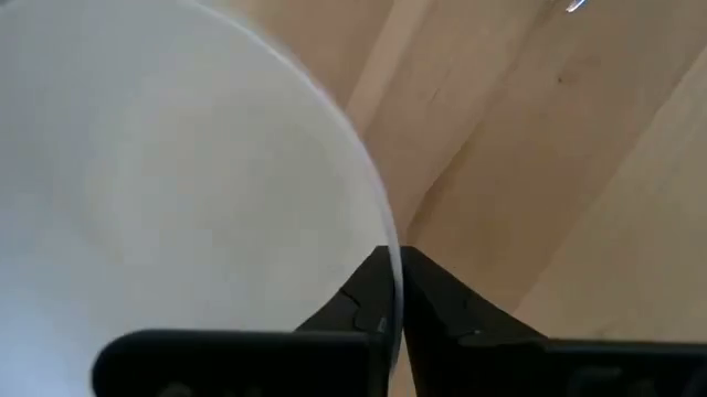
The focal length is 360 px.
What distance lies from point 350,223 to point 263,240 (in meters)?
0.035

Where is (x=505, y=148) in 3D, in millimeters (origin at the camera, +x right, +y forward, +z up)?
(52, 125, 19)

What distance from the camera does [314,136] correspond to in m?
0.124

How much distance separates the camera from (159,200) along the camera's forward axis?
0.137 meters

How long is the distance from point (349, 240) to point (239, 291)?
5.0cm

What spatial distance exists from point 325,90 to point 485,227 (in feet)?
0.248

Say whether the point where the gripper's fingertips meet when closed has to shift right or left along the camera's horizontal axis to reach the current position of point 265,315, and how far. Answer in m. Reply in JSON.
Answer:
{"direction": "left", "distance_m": 0.046}

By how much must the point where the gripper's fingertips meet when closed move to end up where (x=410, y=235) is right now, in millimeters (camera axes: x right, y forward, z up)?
(11, 29, 6)

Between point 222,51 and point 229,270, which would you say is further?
point 229,270

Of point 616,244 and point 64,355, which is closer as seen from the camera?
point 616,244

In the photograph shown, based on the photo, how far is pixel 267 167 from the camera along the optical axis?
0.128 m

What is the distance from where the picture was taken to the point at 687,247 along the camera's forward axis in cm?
11.8

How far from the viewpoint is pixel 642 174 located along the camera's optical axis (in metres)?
0.117

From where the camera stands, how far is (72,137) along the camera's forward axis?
0.130 metres

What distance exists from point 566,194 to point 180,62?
14.0 cm

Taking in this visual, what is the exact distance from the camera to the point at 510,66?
12.0 cm

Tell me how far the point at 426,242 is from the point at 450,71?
0.063 m

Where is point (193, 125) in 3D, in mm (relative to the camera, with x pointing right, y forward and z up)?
(-58, 127, 28)

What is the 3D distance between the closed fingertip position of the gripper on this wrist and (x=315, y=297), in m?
0.040

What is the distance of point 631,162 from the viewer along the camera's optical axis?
0.386 feet

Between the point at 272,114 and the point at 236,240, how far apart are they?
0.165 ft

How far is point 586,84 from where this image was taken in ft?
0.384

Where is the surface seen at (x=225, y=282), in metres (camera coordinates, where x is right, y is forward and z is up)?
(-0.052, 0.141, -0.032)

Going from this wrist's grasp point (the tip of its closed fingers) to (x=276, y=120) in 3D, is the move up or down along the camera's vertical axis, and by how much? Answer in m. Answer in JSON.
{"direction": "up", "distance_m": 0.047}
